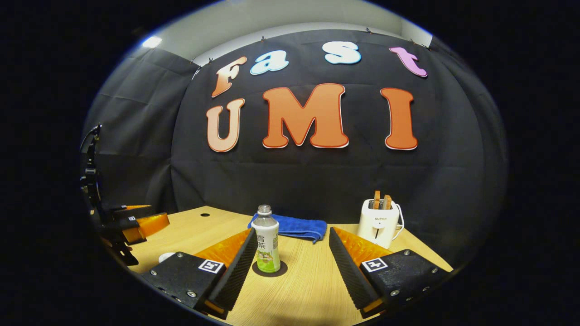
Query: Report the depth value at the folded blue towel at column 297, row 226. [cm]
Result: 49.6 cm
Query: Report the depth value at the white toaster at column 379, row 222. [cm]
Result: 28.6 cm
Query: Report the depth value at the dark round coaster at column 282, row 269. [cm]
Result: 27.5 cm
Query: Report the depth value at the spot at pixel column 345, row 96. [cm]
Result: 45.0 cm
Query: Report the depth value at the spot at pixel column 168, row 152. [cm]
Result: 69.8 cm
Query: Report the depth value at the spot at pixel column 185, row 229. [cm]
Result: 41.1 cm
Query: Guess how far the spot at pixel column 200, row 245 is from the lens. [cm]
Result: 33.4 cm
Query: Is the spot at pixel column 229, row 242 further back in the scene than the spot at pixel column 310, row 119? Answer yes or no.
Result: no
